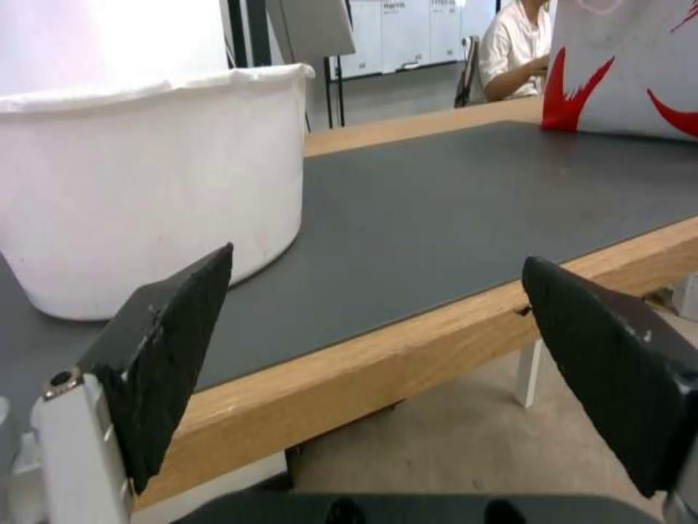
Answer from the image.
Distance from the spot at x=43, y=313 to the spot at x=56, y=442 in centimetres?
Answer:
about 23.1cm
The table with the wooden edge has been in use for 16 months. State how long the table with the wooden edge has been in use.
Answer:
16 months
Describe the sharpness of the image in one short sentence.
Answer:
The image is slightly soft and grainy, with little fine detail in the background.
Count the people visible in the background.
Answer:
One person
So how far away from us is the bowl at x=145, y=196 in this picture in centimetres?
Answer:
about 19.0cm
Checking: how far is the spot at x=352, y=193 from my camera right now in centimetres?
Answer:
about 37.9cm
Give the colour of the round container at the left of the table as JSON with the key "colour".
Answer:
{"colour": "white"}
